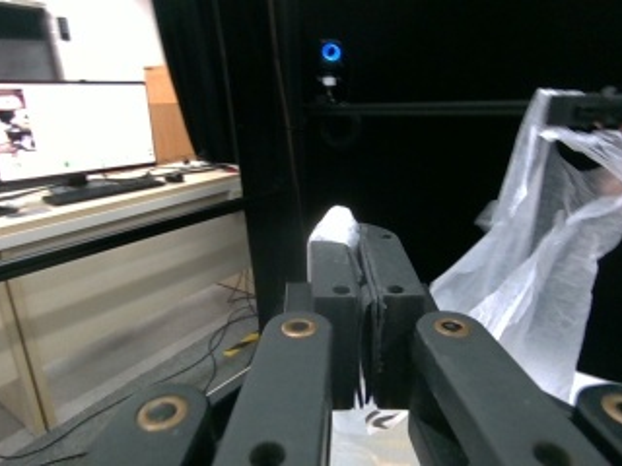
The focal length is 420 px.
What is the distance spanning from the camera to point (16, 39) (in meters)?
2.083

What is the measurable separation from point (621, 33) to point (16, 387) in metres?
2.118

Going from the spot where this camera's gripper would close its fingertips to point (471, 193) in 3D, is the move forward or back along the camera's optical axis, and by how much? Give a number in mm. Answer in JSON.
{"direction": "forward", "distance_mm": 1282}

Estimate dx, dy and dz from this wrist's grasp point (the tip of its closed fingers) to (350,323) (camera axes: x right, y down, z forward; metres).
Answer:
(-0.002, 0.009, -0.034)

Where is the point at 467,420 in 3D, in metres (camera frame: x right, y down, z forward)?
(0.020, 0.024, 0.053)

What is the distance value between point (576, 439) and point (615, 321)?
1.357 meters

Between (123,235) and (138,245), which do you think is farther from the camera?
(138,245)

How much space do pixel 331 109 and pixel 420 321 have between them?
155.0cm

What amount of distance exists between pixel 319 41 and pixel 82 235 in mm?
1079

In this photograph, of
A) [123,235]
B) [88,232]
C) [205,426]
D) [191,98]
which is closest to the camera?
[205,426]

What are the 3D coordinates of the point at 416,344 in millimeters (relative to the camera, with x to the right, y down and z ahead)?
(18, 19, 72)

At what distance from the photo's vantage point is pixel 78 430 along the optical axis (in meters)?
1.488

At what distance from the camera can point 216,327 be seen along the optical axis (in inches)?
86.53

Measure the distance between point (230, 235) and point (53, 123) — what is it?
2.962 ft

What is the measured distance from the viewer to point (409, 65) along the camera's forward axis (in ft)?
4.655

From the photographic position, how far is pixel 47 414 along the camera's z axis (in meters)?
1.484

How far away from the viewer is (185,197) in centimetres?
173.6

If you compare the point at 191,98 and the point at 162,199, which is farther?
the point at 191,98

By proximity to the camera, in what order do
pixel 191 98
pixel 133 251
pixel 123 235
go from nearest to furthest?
pixel 123 235 < pixel 133 251 < pixel 191 98

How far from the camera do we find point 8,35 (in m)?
2.055

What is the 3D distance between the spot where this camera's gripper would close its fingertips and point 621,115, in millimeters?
318

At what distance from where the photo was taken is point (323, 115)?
1.577 m

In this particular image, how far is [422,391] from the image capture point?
0.073 metres

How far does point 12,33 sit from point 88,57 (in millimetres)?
555

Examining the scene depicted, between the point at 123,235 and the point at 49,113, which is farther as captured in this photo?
the point at 49,113

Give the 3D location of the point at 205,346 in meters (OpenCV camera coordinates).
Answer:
(-0.503, 0.540, 1.999)

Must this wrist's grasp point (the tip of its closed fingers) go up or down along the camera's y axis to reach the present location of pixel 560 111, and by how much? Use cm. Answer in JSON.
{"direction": "up", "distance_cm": 10.0}
